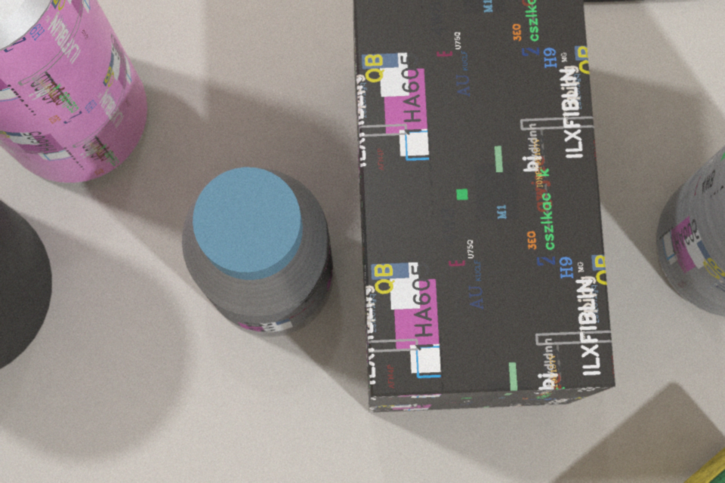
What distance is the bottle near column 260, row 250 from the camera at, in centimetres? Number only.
33.2
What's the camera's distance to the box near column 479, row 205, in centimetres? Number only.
34.4
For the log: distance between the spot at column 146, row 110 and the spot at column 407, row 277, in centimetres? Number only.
13.7
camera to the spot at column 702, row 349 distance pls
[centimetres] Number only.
41.7
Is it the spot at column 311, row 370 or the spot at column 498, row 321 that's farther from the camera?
spot at column 311, row 370
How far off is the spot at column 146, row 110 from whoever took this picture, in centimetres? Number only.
42.7
